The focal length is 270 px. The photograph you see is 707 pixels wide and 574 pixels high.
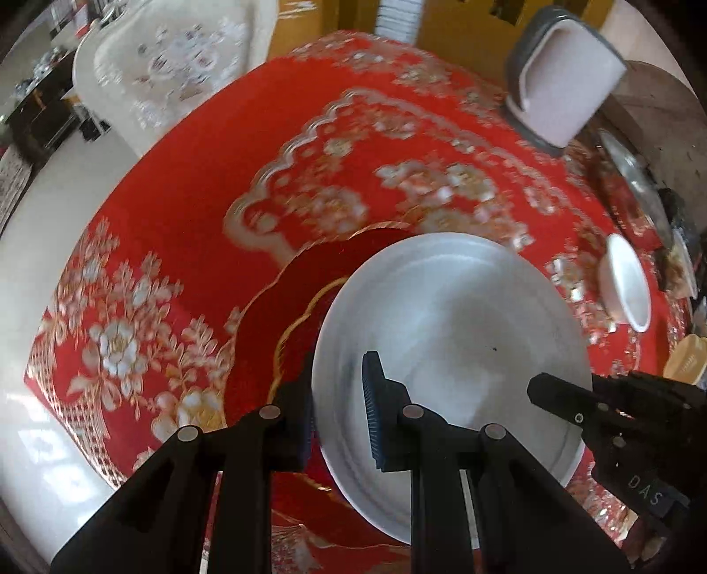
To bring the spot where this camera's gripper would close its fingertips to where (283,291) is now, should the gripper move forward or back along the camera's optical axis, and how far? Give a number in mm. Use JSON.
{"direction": "forward", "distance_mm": 21}

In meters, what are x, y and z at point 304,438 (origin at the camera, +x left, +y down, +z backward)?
(0.011, 0.045, -0.074)

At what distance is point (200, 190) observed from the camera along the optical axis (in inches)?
8.78

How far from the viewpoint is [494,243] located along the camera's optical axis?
0.13 m

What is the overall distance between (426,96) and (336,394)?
402 millimetres

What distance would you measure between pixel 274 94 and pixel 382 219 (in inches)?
9.34

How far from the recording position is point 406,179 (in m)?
0.24

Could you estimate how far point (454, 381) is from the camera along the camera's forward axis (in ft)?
0.49

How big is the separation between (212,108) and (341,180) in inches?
8.65

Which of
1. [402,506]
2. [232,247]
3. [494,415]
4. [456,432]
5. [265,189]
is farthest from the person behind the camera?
[265,189]

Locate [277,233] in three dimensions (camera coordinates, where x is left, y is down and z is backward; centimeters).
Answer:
(5.0, -4.5, -21.3)

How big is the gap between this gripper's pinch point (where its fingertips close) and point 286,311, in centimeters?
4.4

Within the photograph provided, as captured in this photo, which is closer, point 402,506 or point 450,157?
point 402,506

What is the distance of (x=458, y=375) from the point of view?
14.9cm

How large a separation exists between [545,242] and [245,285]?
307 millimetres

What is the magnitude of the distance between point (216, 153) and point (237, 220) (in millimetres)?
99

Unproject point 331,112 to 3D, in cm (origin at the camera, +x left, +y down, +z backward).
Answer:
(1.1, -20.8, -27.2)

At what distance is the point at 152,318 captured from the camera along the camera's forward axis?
0.593ft

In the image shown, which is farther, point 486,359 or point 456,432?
point 486,359

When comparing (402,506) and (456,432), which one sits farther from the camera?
(402,506)

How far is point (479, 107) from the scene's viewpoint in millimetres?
318

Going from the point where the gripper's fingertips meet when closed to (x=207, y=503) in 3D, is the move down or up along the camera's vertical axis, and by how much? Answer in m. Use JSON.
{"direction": "down", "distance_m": 0.027}

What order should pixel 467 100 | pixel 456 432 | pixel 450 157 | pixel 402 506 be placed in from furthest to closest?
1. pixel 467 100
2. pixel 450 157
3. pixel 402 506
4. pixel 456 432

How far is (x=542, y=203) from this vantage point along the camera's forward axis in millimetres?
259

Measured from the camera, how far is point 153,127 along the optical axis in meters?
0.46

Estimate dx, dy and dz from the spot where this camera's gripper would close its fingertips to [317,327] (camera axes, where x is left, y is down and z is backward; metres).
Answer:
(0.013, -0.012, -0.034)

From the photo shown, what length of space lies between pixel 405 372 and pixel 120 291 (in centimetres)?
24.0
